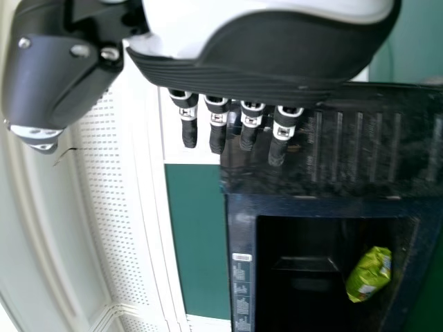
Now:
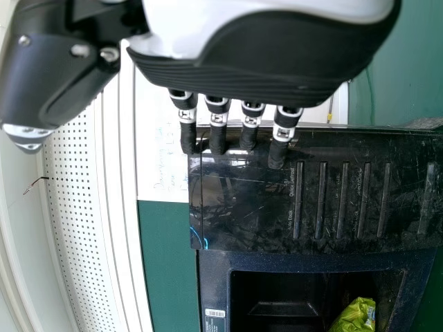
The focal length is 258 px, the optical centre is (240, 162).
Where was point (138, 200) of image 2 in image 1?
[165, 164]
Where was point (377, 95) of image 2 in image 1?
[394, 56]
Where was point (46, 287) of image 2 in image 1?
[78, 252]
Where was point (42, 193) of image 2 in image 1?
[71, 163]
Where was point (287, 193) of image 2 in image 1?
[306, 140]
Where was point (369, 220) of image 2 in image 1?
[382, 165]
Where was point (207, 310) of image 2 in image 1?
[234, 255]
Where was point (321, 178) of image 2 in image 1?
[337, 126]
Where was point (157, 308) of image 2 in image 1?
[185, 267]
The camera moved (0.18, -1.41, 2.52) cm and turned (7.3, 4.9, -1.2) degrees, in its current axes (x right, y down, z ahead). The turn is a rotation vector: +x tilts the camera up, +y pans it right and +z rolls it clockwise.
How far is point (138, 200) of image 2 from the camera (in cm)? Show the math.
Same point in image 1: (165, 164)
Lens distortion: too large to triangulate
Estimated depth ≈ 69.0 cm
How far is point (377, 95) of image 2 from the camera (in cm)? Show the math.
Same point in image 1: (394, 56)
Lens distortion: too large to triangulate
Estimated depth ≈ 40.0 cm
